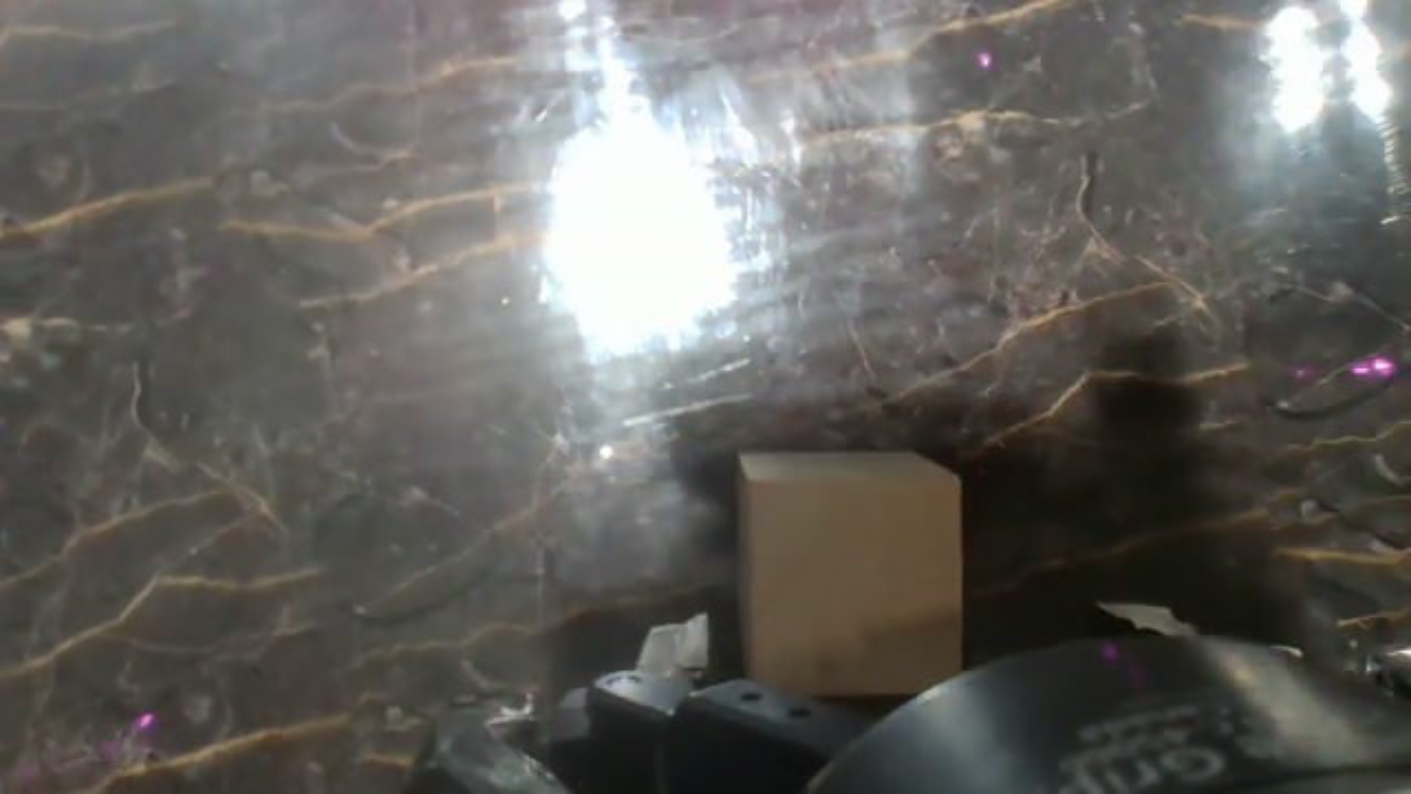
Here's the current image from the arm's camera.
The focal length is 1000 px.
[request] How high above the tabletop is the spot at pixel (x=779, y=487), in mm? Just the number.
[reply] 48
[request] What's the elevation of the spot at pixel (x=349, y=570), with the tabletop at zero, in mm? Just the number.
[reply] 0
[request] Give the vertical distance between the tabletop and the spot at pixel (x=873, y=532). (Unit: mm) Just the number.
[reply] 49
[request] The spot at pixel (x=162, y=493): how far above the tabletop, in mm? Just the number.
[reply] 0
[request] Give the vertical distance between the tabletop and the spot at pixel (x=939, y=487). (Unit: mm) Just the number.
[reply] 49
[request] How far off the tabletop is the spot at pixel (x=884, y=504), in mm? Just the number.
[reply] 49
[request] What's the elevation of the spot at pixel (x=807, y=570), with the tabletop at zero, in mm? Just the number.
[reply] 49
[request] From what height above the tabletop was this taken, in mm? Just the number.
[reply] 269
